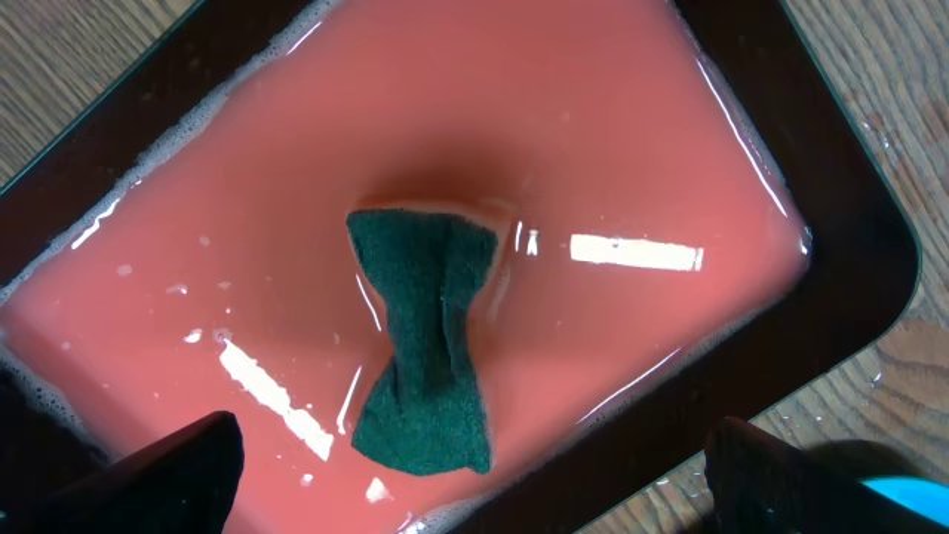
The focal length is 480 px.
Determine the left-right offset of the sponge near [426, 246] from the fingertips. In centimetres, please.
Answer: Left by 1.4 cm
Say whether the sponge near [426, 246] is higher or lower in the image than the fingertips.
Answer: Higher
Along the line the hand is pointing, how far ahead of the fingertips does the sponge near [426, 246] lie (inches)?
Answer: About 2.5 in
